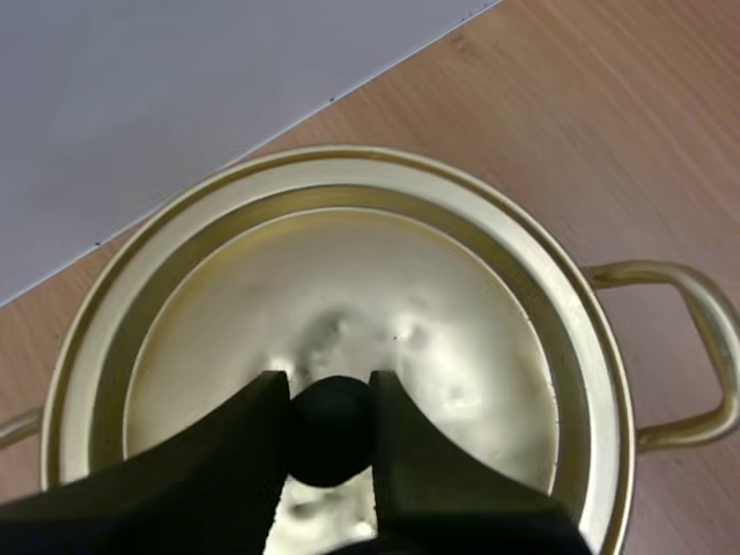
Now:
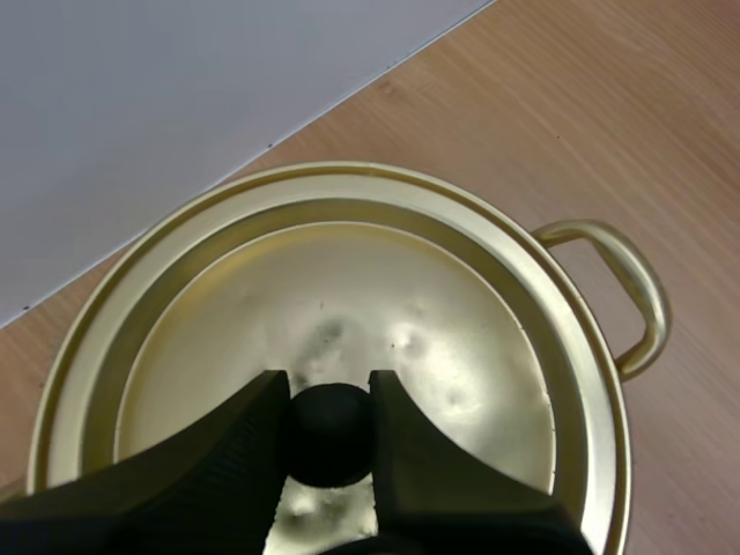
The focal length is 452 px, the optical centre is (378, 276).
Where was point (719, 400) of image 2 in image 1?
out of view
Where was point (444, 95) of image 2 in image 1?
[521, 53]
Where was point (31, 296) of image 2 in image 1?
[103, 234]
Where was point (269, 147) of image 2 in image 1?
[331, 101]
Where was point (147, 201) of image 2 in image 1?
[210, 150]
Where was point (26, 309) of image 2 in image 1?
[98, 245]
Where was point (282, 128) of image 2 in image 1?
[346, 82]
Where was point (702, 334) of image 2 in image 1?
out of view
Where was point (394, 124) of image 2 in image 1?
[463, 83]
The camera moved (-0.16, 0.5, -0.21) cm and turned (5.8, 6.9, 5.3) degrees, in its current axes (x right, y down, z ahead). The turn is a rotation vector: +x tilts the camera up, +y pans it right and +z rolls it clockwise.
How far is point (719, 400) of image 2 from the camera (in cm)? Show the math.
In image 1: out of view, so can't triangulate
Depth ≈ 21.1 cm
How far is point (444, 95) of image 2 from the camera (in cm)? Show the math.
In image 1: (521, 53)
Lens distortion: small
With the camera's turn undone = (521, 53) rotated by (-5.8, -6.9, -5.3) degrees = (441, 104)
Parallax in y = 104 - 95 = 9 px, too small to triangulate
Depth ≈ 24.8 cm
